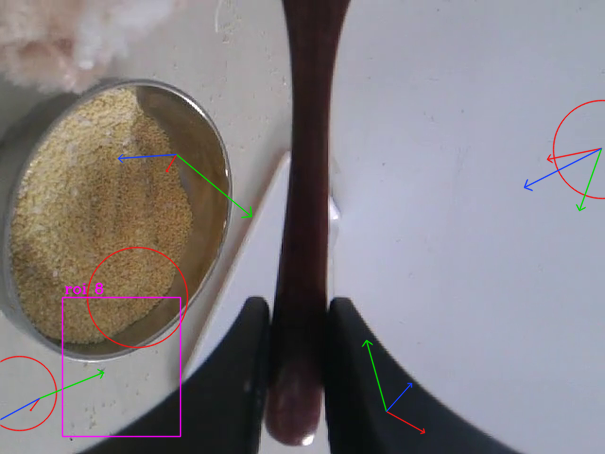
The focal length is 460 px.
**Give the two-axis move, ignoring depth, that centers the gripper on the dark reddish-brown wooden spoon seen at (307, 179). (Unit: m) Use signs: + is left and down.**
(-0.002, -0.041)

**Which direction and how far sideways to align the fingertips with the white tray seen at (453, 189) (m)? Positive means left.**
-0.167

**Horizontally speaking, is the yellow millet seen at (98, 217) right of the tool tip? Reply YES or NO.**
NO

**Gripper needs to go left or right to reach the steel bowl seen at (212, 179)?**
left

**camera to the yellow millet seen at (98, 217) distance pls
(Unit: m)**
0.246

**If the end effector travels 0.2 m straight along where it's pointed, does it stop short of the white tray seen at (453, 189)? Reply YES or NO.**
YES

